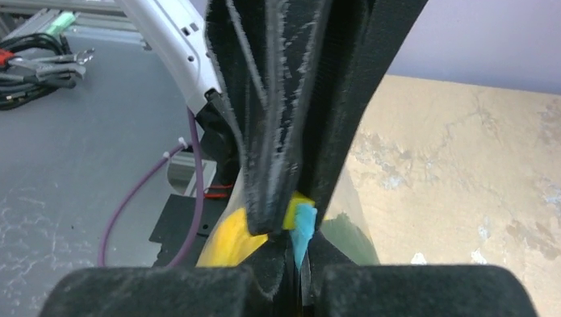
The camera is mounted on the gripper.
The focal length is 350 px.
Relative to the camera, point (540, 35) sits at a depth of twenty inches.
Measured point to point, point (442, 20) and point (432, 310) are twenty-four inches apart.
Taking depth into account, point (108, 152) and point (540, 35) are twenty-seven inches apart.
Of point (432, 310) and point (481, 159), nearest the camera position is point (432, 310).
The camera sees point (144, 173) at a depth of nineteen inches.
